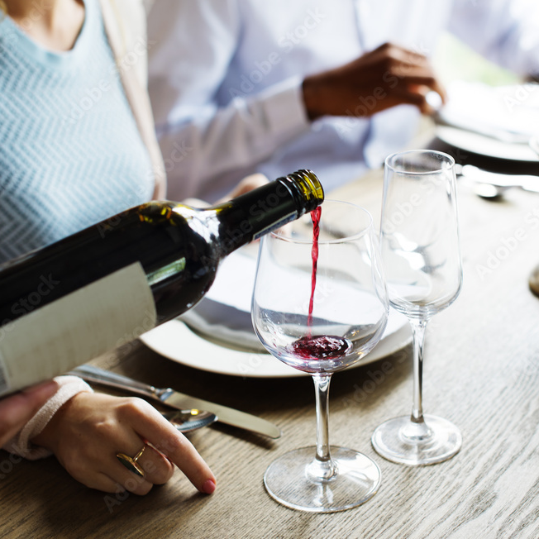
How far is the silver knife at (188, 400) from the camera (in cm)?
71.9
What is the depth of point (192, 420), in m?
0.694
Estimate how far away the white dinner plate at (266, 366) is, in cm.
77.9
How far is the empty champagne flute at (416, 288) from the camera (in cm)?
65.4
